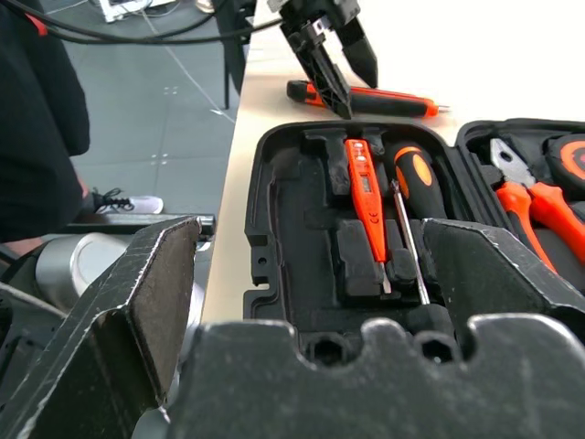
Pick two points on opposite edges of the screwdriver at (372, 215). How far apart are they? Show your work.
Physical span ≈ 1.5 cm
Opposite edges: (359, 218), (382, 213)
Apparent span = √((382 − 359)² + (218 − 213)²) = 24 px
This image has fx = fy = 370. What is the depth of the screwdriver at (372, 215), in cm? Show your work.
Distance = focal length × physical span ÷ apparent span = 370 × 1.5 ÷ 24 = 23.1 cm
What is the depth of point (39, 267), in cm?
34.1
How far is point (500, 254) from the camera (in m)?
0.068
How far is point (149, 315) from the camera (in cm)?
6.4
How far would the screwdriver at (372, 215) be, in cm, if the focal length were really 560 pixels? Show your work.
Distance = focal length × physical span ÷ apparent span = 560 × 1.5 ÷ 24 = 35.0 cm
